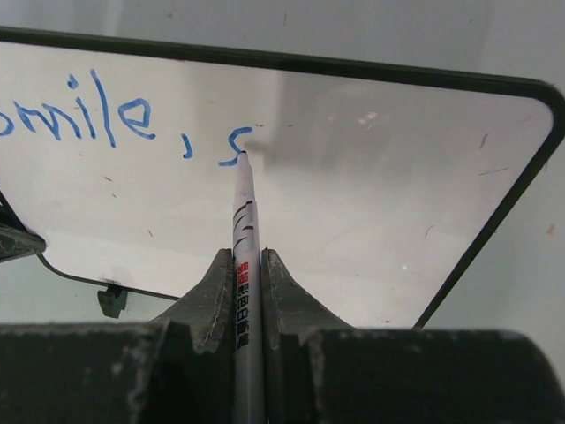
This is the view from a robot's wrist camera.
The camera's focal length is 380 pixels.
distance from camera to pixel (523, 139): 16.0 cm
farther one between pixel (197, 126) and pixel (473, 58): pixel (473, 58)
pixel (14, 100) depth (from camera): 17.9 cm
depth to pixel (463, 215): 19.4 cm
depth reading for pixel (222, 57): 15.2 cm
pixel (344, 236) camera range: 21.9 cm
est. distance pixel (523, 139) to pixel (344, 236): 9.6 cm
